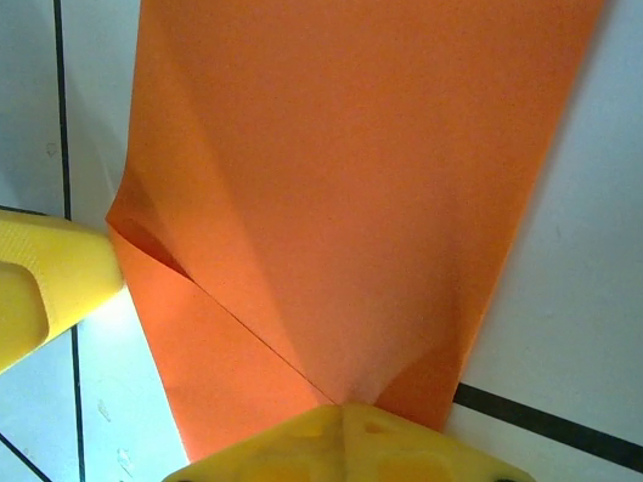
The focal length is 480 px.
[request] Next: point (168, 205) or point (446, 0), which is closer to the camera? Tell me briefly.
[reply] Depth-wise, of point (168, 205) and point (446, 0), the nearer is point (446, 0).
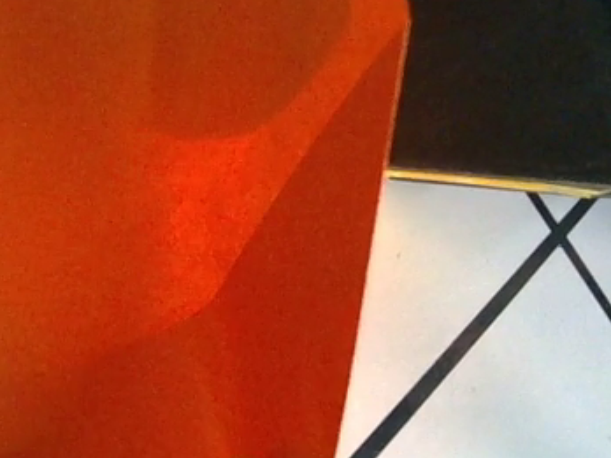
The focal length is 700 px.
[request] Next: point (569, 153) or point (27, 48), which is closer to the camera? Tell me briefly.
[reply] Depth-wise, of point (569, 153) and point (27, 48), the nearer is point (569, 153).
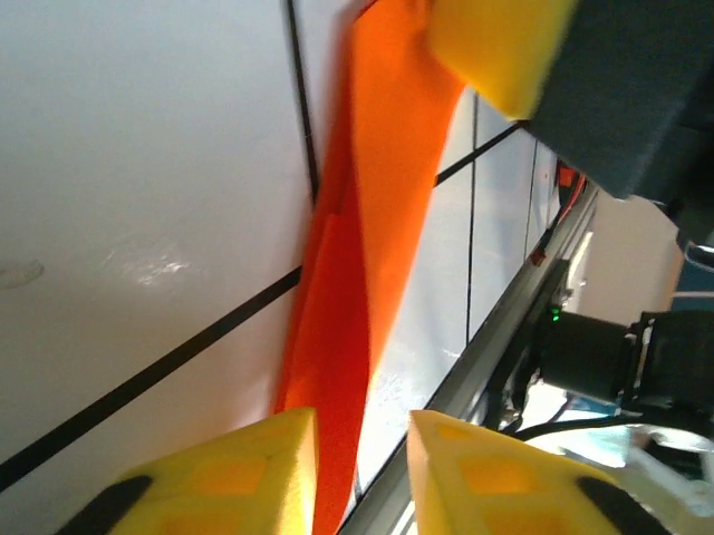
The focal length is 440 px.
[request] Next: point (68, 242) or point (590, 311), which is closer to the camera? Tell me briefly.
[reply] Depth-wise, of point (68, 242) and point (590, 311), the nearer is point (68, 242).
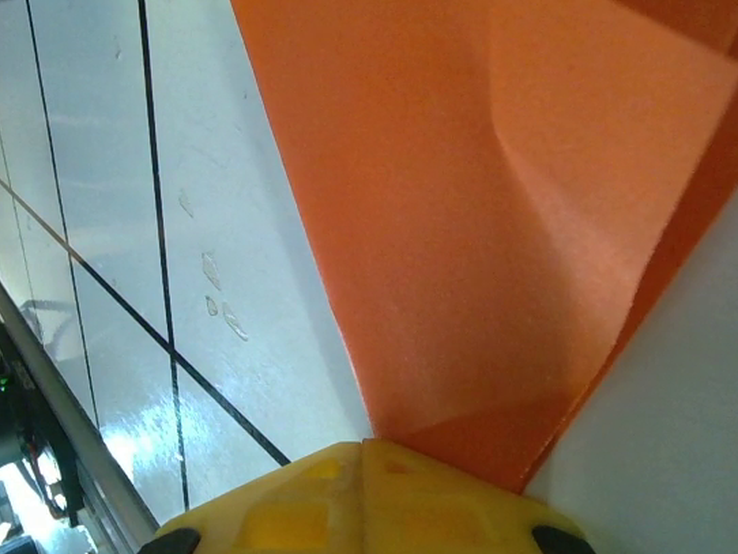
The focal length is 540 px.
[request] Next: point (176, 169) or point (425, 539), which is closer to the camera? Tell me briefly.
[reply] Depth-wise, of point (176, 169) and point (425, 539), the nearer is point (425, 539).
